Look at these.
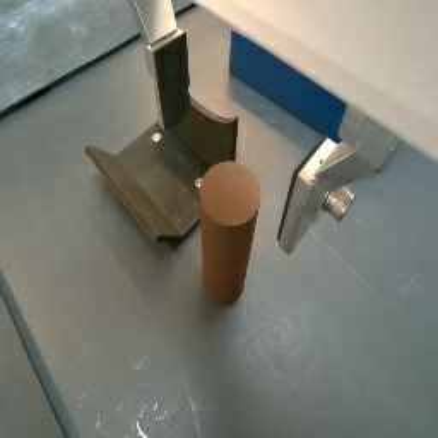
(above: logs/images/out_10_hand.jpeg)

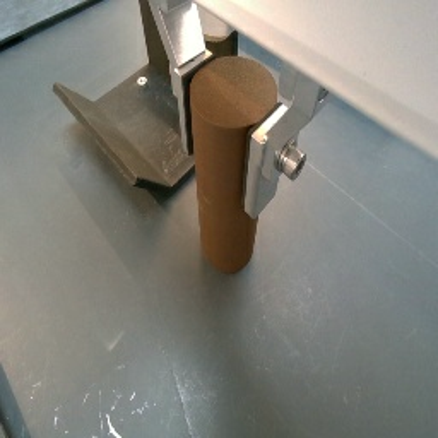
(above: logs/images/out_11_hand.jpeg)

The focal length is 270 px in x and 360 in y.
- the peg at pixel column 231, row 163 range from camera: 5 inches
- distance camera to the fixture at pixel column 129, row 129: 10 inches
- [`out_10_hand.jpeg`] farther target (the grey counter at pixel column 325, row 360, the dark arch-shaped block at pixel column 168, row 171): the dark arch-shaped block
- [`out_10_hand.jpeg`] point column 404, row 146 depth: 13 inches
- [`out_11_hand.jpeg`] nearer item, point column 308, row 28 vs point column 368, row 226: point column 308, row 28
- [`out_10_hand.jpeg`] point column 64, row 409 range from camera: 8 inches
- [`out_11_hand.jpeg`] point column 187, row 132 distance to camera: 6 inches
